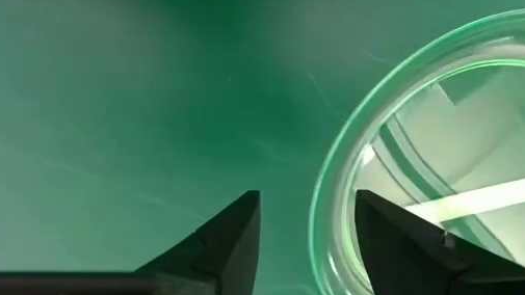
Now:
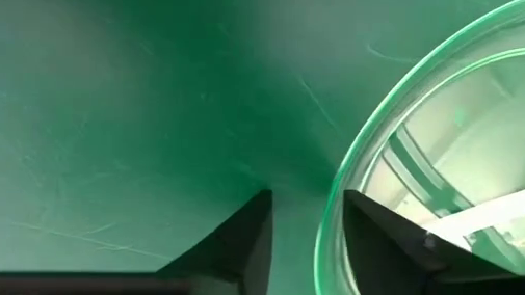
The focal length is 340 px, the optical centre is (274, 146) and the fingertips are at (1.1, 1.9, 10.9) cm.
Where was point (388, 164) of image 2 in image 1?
[374, 150]
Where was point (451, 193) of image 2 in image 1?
[434, 181]
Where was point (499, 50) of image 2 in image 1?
[476, 59]
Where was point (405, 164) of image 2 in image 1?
[390, 150]
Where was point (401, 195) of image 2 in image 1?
[384, 179]
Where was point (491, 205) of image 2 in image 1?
[471, 194]
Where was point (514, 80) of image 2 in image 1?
[489, 86]
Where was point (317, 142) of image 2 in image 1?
[319, 127]
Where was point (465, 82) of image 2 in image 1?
[445, 85]
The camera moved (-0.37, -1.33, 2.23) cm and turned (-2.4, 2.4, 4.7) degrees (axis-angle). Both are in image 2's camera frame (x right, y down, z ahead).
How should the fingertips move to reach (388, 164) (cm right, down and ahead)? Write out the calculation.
In image 1: (374, 150)
Lens distortion: small
With the camera's turn undone = (374, 150) rotated by (2.4, -2.4, -4.7) degrees = (358, 128)
Disparity in y = 128 - 164 = -36 px
Pixels from centre = 128 - 146 = -18 px
Depth = (focal length * move down - pixels from centre * move ahead) / disparity = (340 * (-1.33) - (-18) * 2.23) / (-36) = (-452.2 - (-40.14)) / (-36) = -412.06 / (-36) = 11.4 cm
Right of the camera = (x - centre x) * depth / focal length = (388 - 274) * 11.4 / 340 = 3.8 cm
Down from the camera = (y - centre y) * depth / focal length = (164 - 146) * 11.4 / 340 = 0.6 cm
Offset = (right, down, depth) - fingertips = (3.8, 0.6, 11.4) - (1.1, 1.9, 10.9) = (2.7, -1.3, 0.5) cm
If I closed now, would that point be between the fingertips? maybe
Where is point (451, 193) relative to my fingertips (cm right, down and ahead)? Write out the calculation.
In image 1: (434, 181)
Lens distortion: small
With the camera's turn undone = (434, 181) rotated by (2.4, -2.4, -4.7) degrees = (418, 154)
Disparity in y = 154 - 193 = -39 px
Pixels from centre = 154 - 146 = 8 px
Depth = (focal length * move down - pixels from centre * move ahead) / disparity = (340 * (-1.33) - 8 * 2.23) / (-39) = (-452.2 - 17.84) / (-39) = -470.04 / (-39) = 12.1 cm
Right of the camera = (x - centre x) * depth / focal length = (451 - 274) * 12.1 / 340 = 6.3 cm
Down from the camera = (y - centre y) * depth / focal length = (193 - 146) * 12.1 / 340 = 1.7 cm
Offset = (right, down, depth) - fingertips = (6.3, 1.7, 12.1) - (1.1, 1.9, 10.9) = (5.2, -0.2, 1.2) cm
If I closed now, would that point be between the fingertips? no
